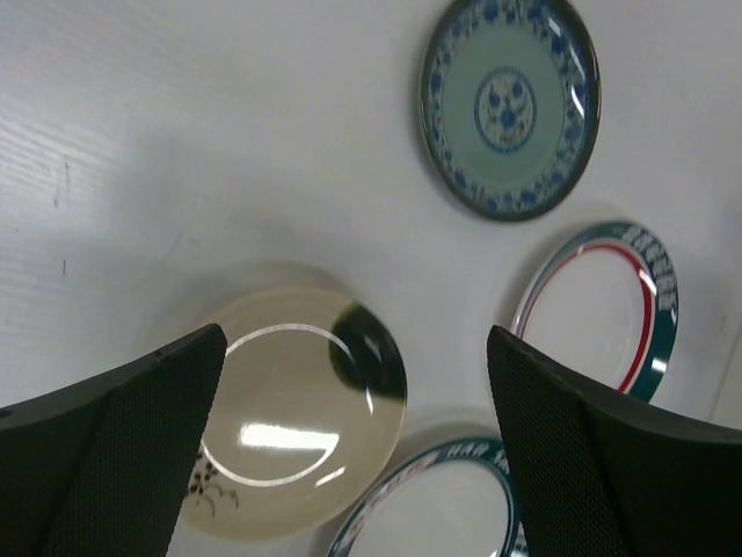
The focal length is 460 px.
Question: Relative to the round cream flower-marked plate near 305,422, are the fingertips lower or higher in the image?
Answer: higher

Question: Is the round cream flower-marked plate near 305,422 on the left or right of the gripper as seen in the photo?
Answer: left

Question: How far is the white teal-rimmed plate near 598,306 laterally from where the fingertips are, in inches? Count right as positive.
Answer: 7.6

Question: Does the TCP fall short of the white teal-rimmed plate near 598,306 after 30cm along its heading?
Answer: no

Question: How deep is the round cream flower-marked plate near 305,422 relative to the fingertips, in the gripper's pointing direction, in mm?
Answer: 26

